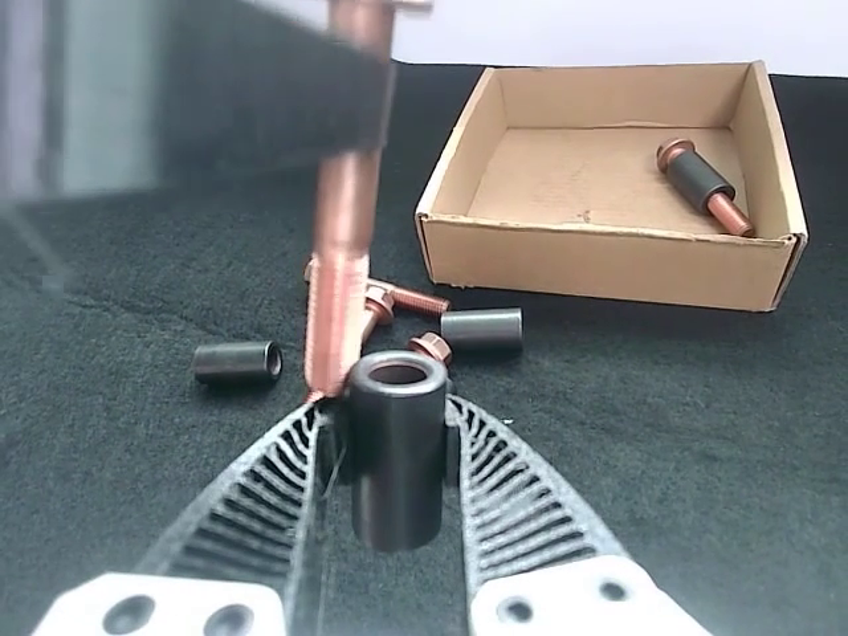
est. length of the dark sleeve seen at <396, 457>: 42 millimetres.
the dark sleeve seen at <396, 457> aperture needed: 19 millimetres.
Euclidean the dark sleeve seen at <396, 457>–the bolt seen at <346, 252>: 41 millimetres.
